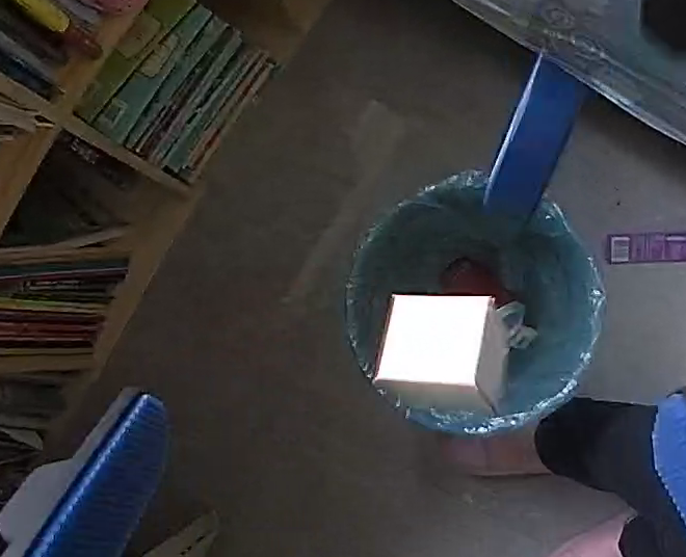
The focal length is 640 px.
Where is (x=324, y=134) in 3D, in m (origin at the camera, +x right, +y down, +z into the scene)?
(-0.028, -0.210, 0.923)

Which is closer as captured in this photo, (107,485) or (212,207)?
(107,485)

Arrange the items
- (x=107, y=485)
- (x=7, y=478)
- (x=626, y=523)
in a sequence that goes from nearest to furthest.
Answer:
(x=107, y=485), (x=626, y=523), (x=7, y=478)

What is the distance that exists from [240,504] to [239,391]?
16.6 centimetres

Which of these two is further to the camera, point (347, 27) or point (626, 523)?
point (347, 27)

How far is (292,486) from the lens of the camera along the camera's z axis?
2.864 feet

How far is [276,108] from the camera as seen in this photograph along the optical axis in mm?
936

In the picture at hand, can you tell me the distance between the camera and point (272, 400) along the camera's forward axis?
89.3cm

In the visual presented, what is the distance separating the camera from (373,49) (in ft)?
3.030

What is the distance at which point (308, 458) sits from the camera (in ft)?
2.870

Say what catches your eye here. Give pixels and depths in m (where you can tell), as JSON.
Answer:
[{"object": "flat purple wrapper", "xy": [680, 244], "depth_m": 0.816}, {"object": "white box", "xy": [439, 353]}, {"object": "round bin", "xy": [472, 301]}]

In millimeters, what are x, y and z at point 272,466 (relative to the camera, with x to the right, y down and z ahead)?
(-102, 265, 880)

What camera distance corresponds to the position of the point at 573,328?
2.079 feet

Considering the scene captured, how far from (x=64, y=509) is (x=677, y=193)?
917 mm

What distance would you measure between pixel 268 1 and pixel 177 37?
0.174 meters

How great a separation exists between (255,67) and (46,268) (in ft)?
1.305

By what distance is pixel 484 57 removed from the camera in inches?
35.30

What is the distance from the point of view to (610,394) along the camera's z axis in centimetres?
81.4
